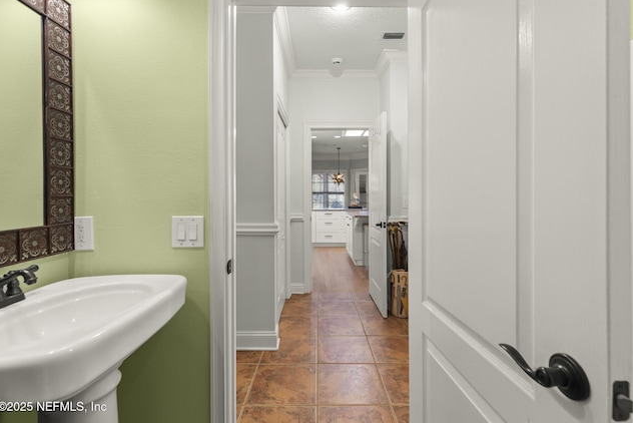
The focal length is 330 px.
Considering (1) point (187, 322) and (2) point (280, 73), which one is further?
(2) point (280, 73)

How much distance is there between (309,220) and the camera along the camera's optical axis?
4.16m

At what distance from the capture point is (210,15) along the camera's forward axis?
1.27 m

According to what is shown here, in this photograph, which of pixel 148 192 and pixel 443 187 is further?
pixel 148 192

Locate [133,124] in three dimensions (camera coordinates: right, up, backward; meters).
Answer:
(-0.71, 0.34, -1.29)

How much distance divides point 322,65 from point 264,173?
197 cm

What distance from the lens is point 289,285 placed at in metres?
4.06

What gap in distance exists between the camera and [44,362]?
64 centimetres

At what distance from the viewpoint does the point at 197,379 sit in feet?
4.25

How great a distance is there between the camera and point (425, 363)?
1.09m

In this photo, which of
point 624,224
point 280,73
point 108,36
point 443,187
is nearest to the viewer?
point 624,224

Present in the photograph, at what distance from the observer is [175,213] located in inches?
51.4

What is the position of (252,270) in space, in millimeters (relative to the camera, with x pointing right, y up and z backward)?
(-506, -467, -2630)

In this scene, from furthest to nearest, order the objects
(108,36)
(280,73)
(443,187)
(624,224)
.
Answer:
(280,73)
(108,36)
(443,187)
(624,224)

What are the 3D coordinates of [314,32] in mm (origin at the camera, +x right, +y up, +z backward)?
(-14, 1713, -3169)

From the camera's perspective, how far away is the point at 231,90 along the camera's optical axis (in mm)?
1330

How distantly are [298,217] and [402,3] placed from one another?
2918 mm

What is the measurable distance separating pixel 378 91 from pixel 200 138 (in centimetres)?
335

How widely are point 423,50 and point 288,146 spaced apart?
2855mm

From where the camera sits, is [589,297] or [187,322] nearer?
[589,297]

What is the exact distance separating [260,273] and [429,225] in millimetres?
1836

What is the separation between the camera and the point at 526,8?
59 centimetres

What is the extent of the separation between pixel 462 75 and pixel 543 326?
0.58 metres
